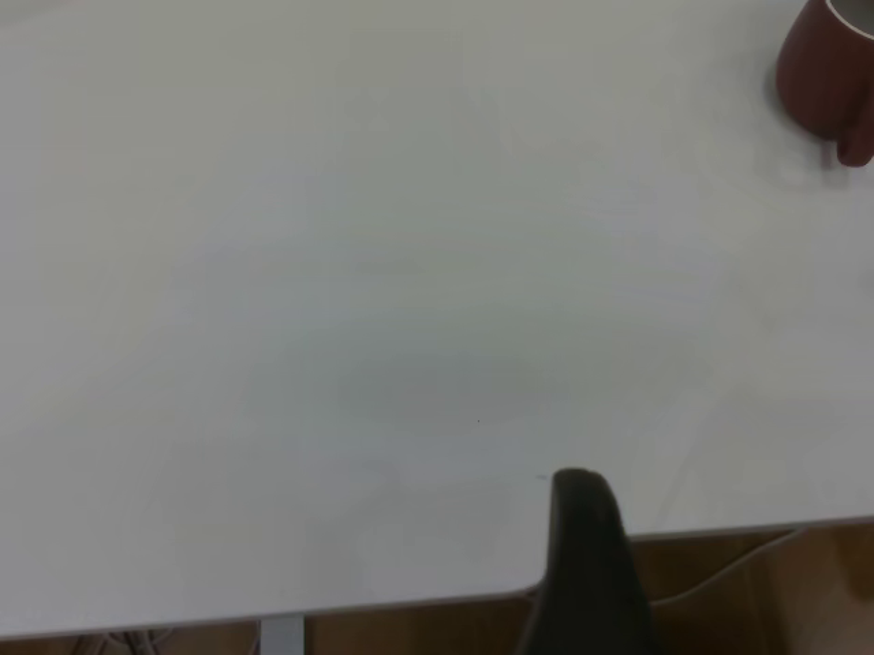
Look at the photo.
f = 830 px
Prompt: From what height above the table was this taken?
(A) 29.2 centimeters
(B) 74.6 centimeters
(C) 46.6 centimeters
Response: C

